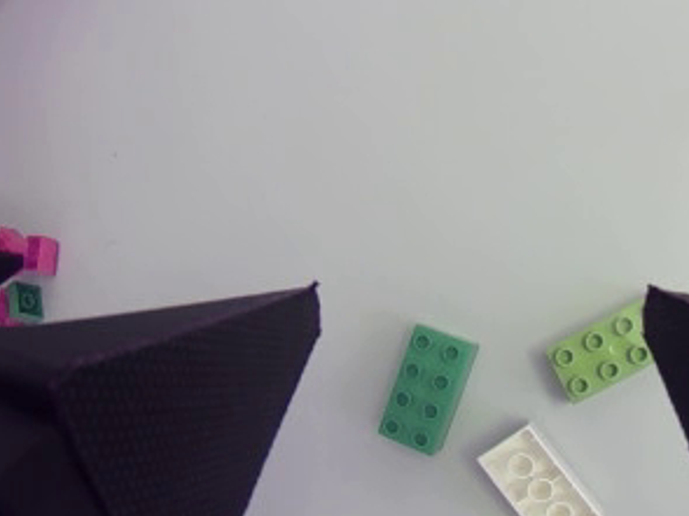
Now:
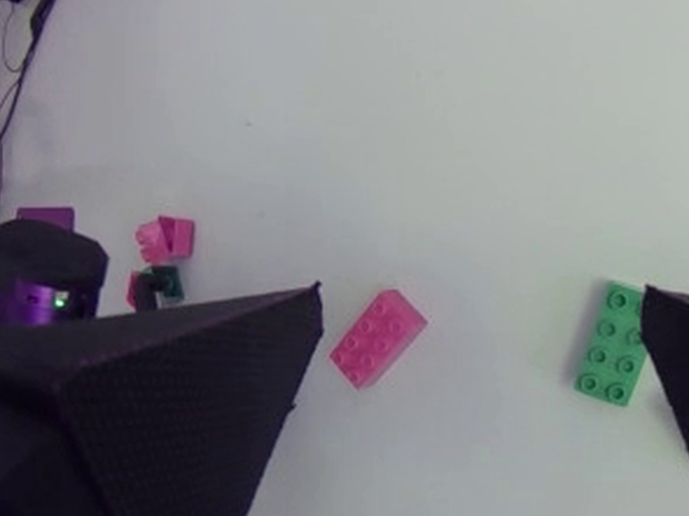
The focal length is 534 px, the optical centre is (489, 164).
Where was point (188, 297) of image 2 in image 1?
[47, 316]
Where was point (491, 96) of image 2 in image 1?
[324, 139]
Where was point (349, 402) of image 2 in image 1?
hidden
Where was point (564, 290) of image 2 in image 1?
[375, 332]
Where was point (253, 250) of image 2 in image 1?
[105, 277]
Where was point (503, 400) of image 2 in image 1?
[315, 442]
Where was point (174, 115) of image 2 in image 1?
[56, 142]
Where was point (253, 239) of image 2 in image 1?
[106, 265]
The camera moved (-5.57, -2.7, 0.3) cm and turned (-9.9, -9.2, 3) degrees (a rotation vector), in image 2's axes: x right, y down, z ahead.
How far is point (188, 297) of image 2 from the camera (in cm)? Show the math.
Same point in image 1: (47, 316)
Lens distortion: too large to triangulate
Depth by eye ≈ 40.3 cm
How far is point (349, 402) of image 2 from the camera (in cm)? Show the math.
Same point in image 1: hidden, so can't triangulate
Depth by eye ≈ 33.4 cm
